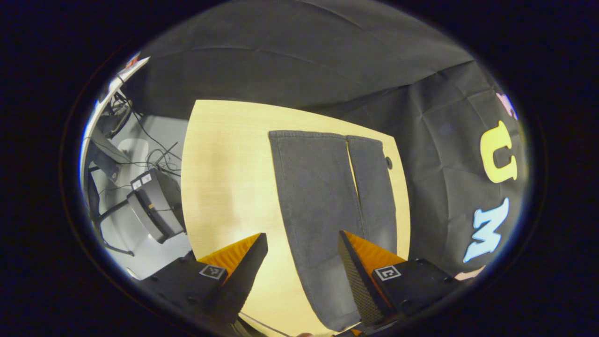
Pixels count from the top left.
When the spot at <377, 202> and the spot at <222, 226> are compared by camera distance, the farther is the spot at <377, 202>.
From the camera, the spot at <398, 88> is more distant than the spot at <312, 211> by 0.40 m.
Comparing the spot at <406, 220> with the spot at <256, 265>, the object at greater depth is the spot at <406, 220>.
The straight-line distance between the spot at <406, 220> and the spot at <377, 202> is 0.27 m.
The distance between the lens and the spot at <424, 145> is 0.60 m.
